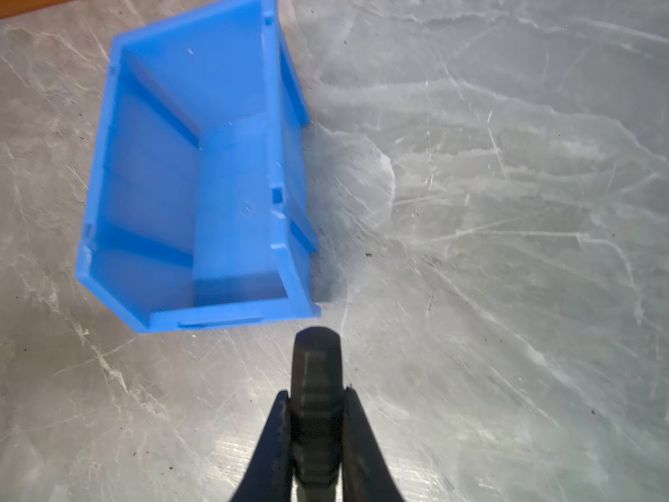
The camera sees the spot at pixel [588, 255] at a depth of 23.9 cm.
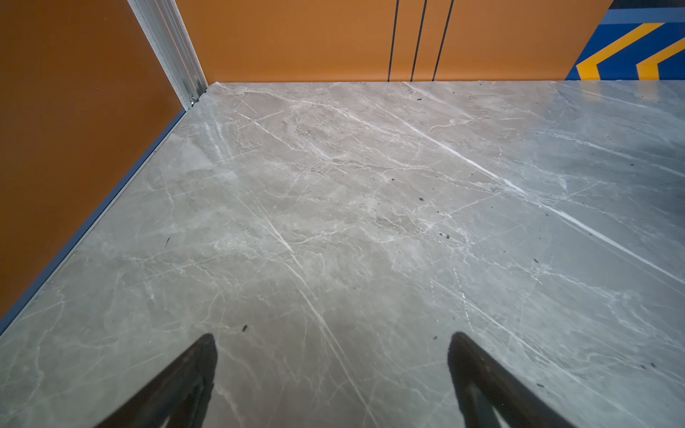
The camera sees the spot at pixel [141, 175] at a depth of 25.7 cm.
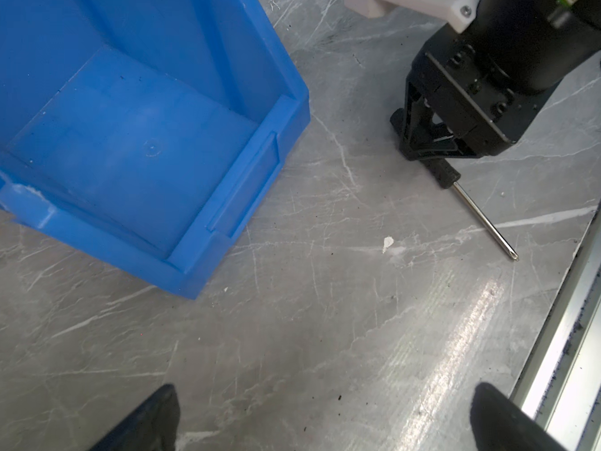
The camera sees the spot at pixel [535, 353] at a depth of 19.3 cm.
